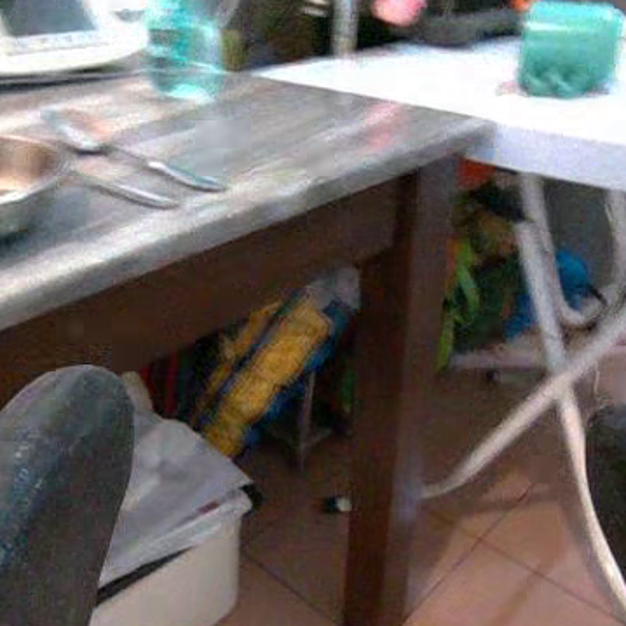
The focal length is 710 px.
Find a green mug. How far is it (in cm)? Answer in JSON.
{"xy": [572, 39], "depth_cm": 69.0}
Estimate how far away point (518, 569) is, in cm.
111.0
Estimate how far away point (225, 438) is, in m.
1.058
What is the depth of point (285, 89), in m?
0.727
